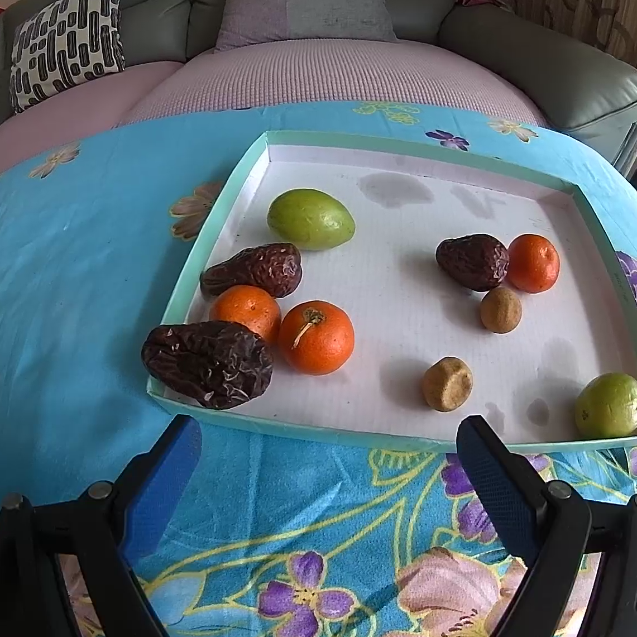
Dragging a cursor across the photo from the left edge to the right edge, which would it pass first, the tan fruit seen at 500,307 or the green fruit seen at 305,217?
the green fruit
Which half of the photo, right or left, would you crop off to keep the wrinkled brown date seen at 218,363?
right
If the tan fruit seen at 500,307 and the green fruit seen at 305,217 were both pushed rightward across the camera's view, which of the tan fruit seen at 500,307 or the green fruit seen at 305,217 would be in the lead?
the tan fruit
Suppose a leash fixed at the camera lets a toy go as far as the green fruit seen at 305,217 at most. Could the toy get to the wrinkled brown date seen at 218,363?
yes
